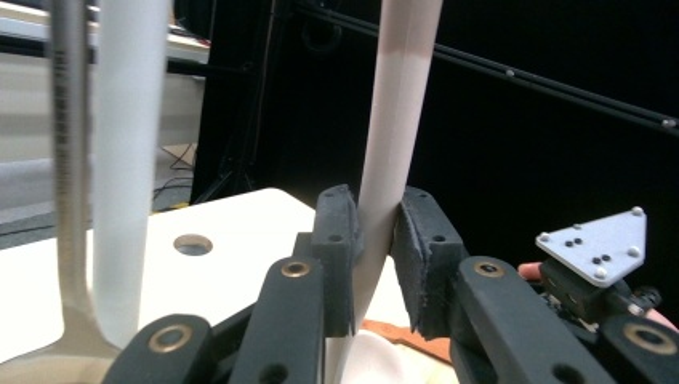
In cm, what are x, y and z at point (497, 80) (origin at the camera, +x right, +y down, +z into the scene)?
(46.6, -33.1, 102.7)

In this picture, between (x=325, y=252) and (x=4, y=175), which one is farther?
(x=4, y=175)

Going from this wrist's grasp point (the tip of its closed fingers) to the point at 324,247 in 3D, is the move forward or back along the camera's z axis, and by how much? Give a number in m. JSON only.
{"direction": "back", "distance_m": 0.037}

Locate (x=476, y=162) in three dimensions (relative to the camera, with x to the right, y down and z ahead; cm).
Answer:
(43.5, -9.5, 110.7)

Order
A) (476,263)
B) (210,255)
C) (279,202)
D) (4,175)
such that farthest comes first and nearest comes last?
(4,175), (279,202), (210,255), (476,263)

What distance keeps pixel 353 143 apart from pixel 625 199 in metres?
0.85

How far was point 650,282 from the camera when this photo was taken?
0.94 metres

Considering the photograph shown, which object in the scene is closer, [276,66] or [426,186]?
[426,186]

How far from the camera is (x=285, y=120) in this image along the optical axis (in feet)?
4.79

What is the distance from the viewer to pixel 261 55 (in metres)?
1.29

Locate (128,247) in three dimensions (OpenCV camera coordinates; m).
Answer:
(-0.079, 0.021, 0.129)

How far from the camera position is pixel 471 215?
3.763 feet

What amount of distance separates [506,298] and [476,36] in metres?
1.15

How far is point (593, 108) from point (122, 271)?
1121mm

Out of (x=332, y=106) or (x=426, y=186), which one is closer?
(x=426, y=186)

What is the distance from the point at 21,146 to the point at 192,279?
1.20m

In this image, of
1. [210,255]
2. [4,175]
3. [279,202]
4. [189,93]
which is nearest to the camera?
[210,255]

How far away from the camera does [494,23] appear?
1.00m

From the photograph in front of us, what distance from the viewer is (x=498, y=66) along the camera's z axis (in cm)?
100.6

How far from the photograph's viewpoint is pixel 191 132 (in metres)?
1.71

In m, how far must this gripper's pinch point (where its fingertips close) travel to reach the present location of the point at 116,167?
0.09

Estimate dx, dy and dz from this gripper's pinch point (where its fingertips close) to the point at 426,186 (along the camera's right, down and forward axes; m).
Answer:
(0.291, -0.027, 1.095)

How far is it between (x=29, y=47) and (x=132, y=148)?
94.0 centimetres

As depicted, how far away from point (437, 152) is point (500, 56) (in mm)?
337

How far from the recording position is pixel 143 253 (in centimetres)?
13.8

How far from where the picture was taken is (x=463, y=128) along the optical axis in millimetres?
1107

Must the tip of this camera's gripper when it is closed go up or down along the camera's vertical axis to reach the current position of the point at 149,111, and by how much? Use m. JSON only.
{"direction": "up", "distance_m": 0.034}
